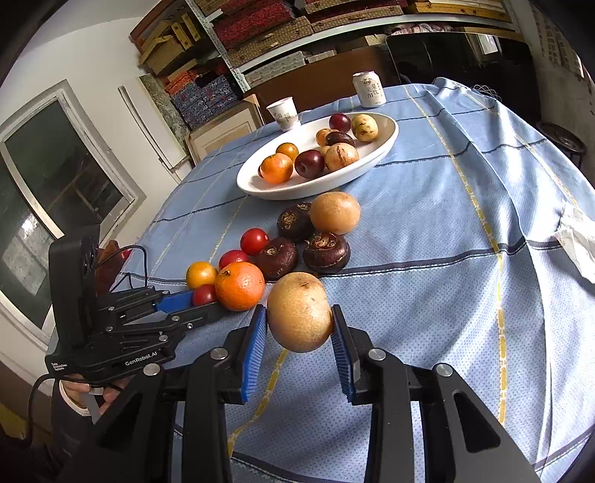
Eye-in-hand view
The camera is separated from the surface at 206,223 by 14 in.
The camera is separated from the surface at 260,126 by 50 in.
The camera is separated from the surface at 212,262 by 11 in.
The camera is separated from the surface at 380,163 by 11 in.
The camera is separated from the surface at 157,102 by 47 in.
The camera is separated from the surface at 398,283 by 6 in.
